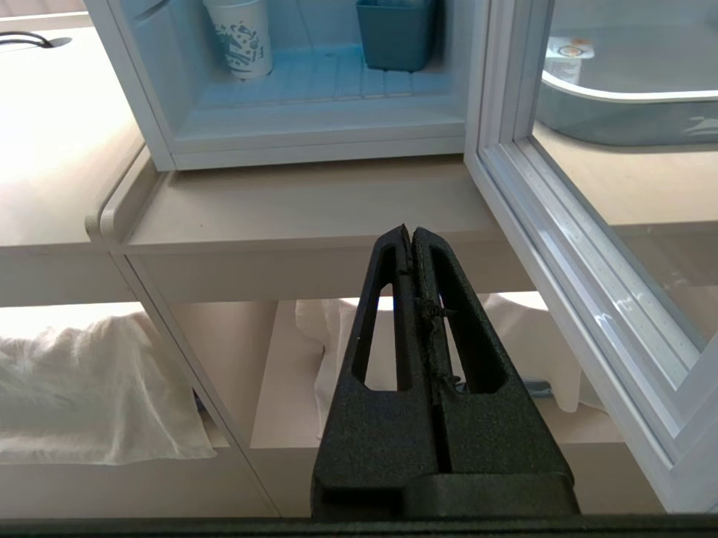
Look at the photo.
- Farther one, the spot at pixel (221,324) or the spot at pixel (342,218)?
a) the spot at pixel (342,218)
b) the spot at pixel (221,324)
- b) the spot at pixel (221,324)
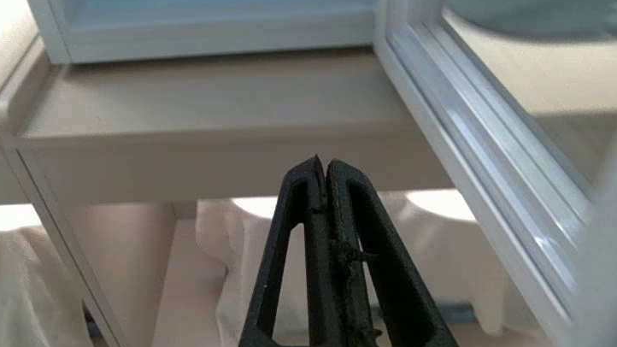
- Farther one, the spot at pixel (292,4) or the spot at pixel (61,320)?
a) the spot at pixel (61,320)
b) the spot at pixel (292,4)
- a) the spot at pixel (61,320)
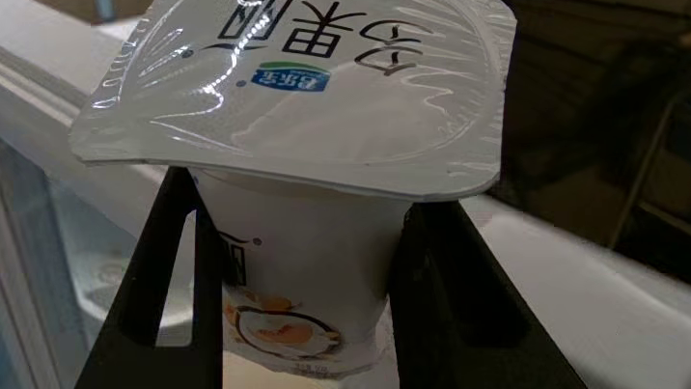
- Farther one, the spot at pixel (50,375) or the spot at pixel (3,76)?
a) the spot at pixel (50,375)
b) the spot at pixel (3,76)
- a) the spot at pixel (50,375)
